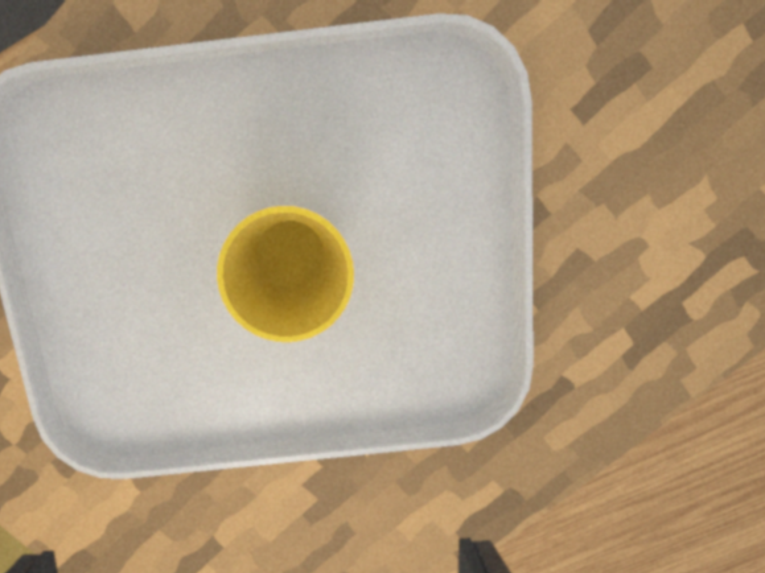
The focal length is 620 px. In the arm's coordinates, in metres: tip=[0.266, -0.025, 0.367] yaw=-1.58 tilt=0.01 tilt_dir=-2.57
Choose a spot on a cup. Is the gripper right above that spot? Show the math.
Cup: at (286, 273)
Spot straight below the gripper: (296, 262)
Offset right in the image ~ -0.007 m
Offset up in the image ~ -0.006 m
Image right, in the arm's axes = (cos(yaw), sin(yaw)) = (cos(-1.58), sin(-1.58)) = (-0.009, -1.000)
Image up, in the arm's axes = (-sin(yaw), cos(yaw)) = (1.000, -0.009)
Move = offset right * image right + offset up * image up = -0.007 * (-0.009, -1.000) + (-0.006) * (1.000, -0.009) = (-0.006, 0.007) m
New position = tip + move = (0.266, -0.025) + (-0.006, 0.007) = (0.260, -0.018) m
Distance to move = sqrt((-0.006)**2 + 0.007**2) = 0.009 m
Lined up (within 0.02 m)? 0.009 < 0.02, so yes
